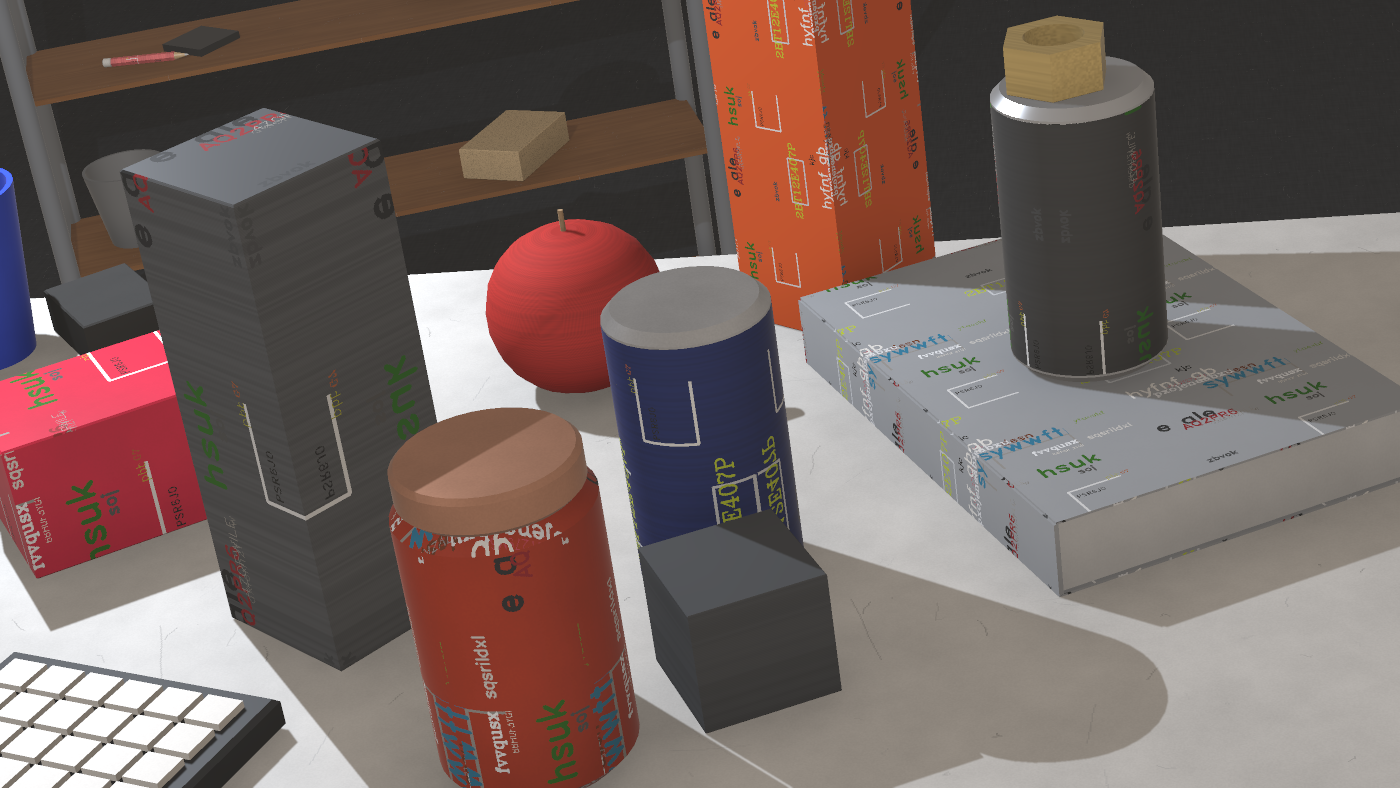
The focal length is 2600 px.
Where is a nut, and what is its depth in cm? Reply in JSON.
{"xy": [1055, 59], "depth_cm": 102.5}
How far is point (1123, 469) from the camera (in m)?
1.013
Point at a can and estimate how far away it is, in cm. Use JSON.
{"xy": [699, 401], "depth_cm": 97.8}
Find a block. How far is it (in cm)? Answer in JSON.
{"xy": [740, 619], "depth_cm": 93.4}
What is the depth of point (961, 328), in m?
1.140
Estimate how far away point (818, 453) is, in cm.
112.6
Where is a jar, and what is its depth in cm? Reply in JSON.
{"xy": [512, 600], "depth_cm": 88.1}
